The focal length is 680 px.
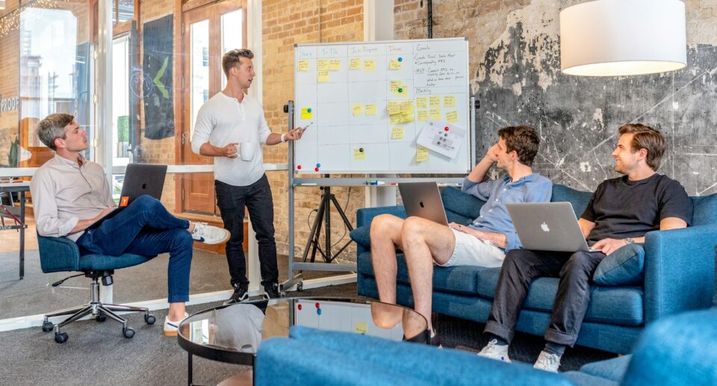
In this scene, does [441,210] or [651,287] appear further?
[441,210]

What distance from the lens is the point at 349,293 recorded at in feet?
17.0

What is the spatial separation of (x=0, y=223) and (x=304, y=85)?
7.15 ft

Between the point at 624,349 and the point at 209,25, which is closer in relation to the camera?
the point at 624,349

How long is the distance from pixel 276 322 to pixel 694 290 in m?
1.79

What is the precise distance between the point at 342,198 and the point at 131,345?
2561 millimetres

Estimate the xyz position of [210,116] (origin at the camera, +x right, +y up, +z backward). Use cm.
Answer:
(-99, 52, -457)

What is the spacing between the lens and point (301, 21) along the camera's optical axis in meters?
5.82

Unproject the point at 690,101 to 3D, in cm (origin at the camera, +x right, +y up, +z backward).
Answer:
(188, 52, -387)

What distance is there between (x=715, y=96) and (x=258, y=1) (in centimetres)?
313

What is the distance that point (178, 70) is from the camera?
4766 millimetres

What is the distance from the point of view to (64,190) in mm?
3846

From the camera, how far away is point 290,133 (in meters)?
4.86

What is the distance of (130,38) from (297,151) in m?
1.37

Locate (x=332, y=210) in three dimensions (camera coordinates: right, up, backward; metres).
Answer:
(-0.22, -0.15, -5.84)

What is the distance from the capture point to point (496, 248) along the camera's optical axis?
12.2 ft

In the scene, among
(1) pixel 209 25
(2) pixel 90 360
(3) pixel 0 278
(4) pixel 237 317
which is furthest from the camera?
(1) pixel 209 25

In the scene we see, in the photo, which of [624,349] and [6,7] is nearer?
[624,349]

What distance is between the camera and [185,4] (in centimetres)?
480

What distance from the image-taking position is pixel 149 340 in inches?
146

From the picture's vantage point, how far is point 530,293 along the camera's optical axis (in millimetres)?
3260

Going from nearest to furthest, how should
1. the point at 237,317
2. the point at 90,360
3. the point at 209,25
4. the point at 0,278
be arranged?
the point at 237,317, the point at 90,360, the point at 0,278, the point at 209,25

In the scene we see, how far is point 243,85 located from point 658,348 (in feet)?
13.6
